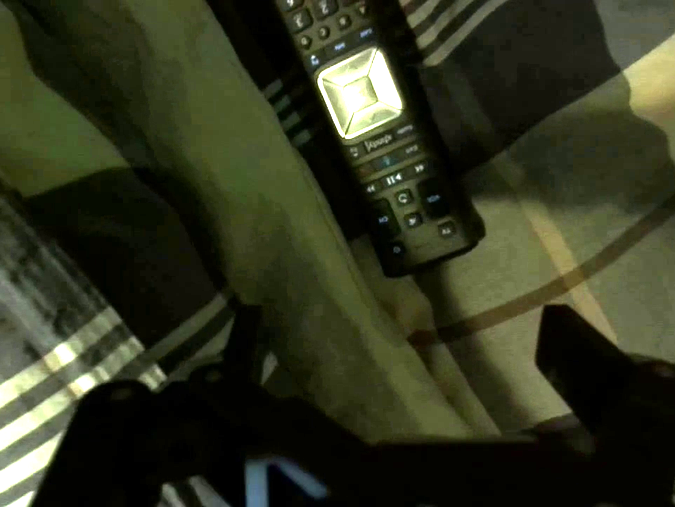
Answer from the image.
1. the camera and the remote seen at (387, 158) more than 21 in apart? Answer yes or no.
No.
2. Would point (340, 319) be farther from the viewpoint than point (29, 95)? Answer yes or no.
Yes.
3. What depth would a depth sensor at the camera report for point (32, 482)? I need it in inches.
6.0 in.
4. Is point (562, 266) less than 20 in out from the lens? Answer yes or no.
Yes.
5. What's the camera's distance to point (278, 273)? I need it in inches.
10.0 in.
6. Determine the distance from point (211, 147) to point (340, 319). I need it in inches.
4.2 in.
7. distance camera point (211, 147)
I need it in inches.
9.6 in.
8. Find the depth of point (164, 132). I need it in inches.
9.4 in.
